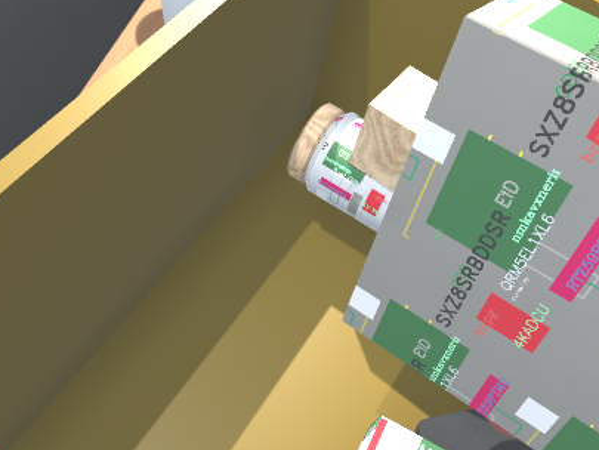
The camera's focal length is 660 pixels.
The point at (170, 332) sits 19 inches from the camera.
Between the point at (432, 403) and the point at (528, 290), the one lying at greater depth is the point at (432, 403).
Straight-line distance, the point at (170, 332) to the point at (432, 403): 8 inches.
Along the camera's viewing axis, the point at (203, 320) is 19 inches out.
